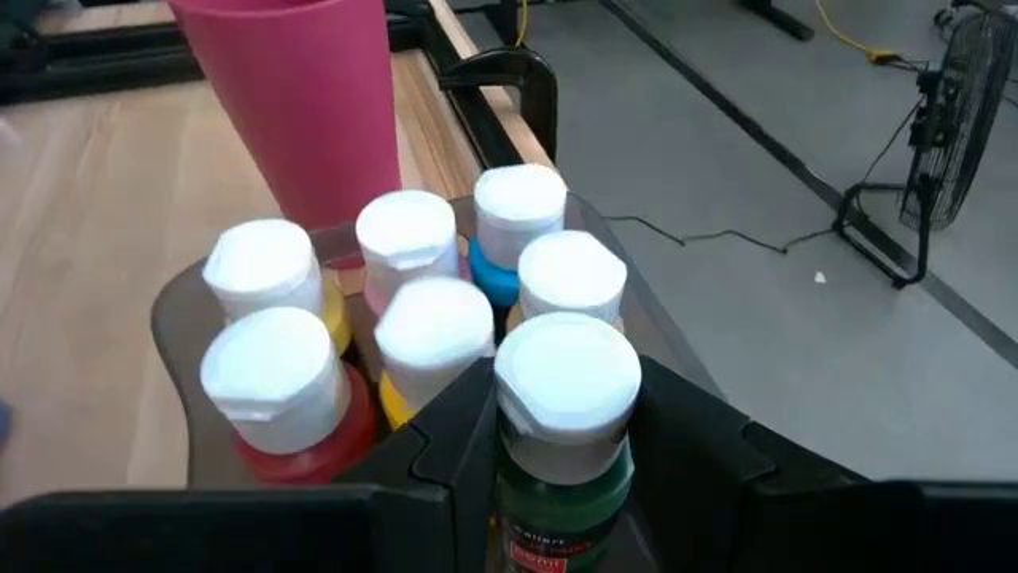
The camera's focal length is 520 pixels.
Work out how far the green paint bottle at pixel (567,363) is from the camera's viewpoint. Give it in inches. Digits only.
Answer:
3.7
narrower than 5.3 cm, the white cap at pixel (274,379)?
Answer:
Yes
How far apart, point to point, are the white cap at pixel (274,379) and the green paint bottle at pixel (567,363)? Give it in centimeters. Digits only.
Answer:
6.2
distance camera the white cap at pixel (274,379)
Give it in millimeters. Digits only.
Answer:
107
